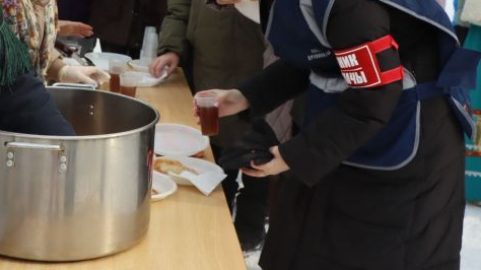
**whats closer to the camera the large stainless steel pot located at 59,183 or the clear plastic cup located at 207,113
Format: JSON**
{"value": "large stainless steel pot"}

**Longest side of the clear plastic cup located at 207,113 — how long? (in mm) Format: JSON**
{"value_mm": 102}

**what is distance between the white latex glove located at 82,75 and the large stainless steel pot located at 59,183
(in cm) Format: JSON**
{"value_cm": 82.7}

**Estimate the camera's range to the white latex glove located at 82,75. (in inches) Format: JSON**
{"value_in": 110.4}

